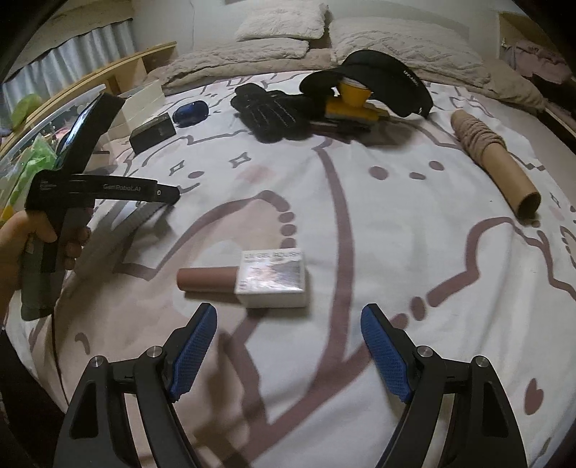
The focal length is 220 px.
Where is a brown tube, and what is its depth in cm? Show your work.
Pixel: (207, 279)
Opposite edges: (207, 267), (207, 293)
Size in the image = 293 - 267 = 26 px
Physical size ~ 1.6 cm
Distance = focal length * physical size / size in the image = 220 * 1.6 / 26 = 13.5 cm
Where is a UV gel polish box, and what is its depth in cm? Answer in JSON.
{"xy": [272, 277], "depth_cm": 12.3}
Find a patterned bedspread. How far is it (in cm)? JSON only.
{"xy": [396, 252], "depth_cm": 14.1}
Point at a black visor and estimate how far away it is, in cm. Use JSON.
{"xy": [381, 79], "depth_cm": 20.8}
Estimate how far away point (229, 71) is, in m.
0.657
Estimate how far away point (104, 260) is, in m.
0.177
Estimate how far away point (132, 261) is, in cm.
16.9
